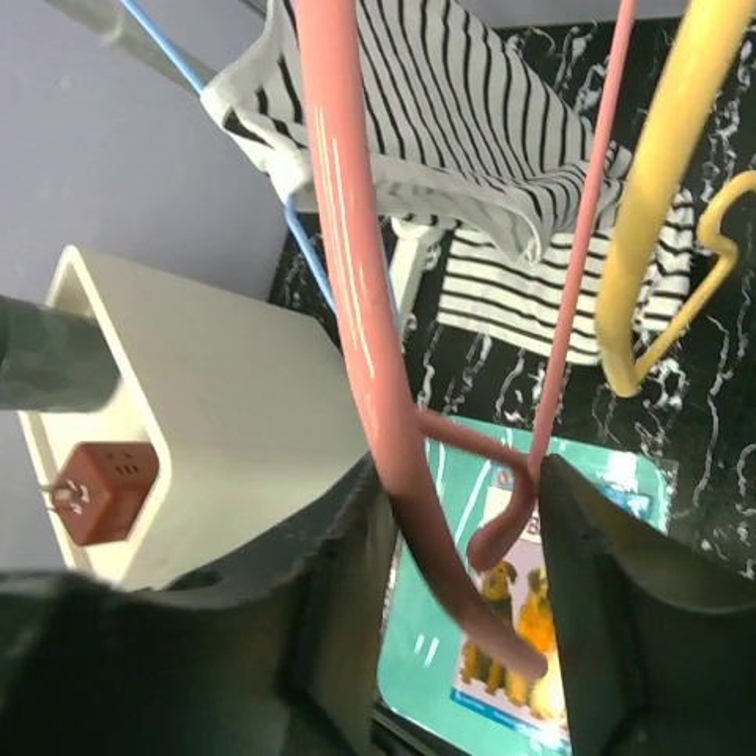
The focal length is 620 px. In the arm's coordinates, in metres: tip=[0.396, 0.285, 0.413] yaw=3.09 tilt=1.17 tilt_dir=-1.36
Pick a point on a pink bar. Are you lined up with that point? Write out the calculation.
Pink bar: at (329, 51)
Going straight down, the gripper lands at: (737, 503)
Gap right in the picture ~ 0.016 m (measured parallel to the ground, though from here the point appears left of the landing spot)
Gap up in the picture ~ 0.062 m
Picture right, in the arm's axes = (cos(yaw), sin(yaw)) = (cos(3.09), sin(3.09)) = (-0.999, 0.052)
Picture up, in the arm's axes = (-sin(yaw), cos(yaw)) = (-0.052, -0.999)
Move = gap right * picture right + gap up * picture up = 0.016 * (-0.999, 0.052) + 0.062 * (-0.052, -0.999) = (-0.019, -0.061) m
Target = tip + move = (0.396, 0.285) + (-0.019, -0.061) = (0.377, 0.224) m
Length of the move = sqrt((-0.019)**2 + (-0.061)**2) = 0.064 m
Lined up (within 0.02 m)? 0.064 >= 0.02, so no
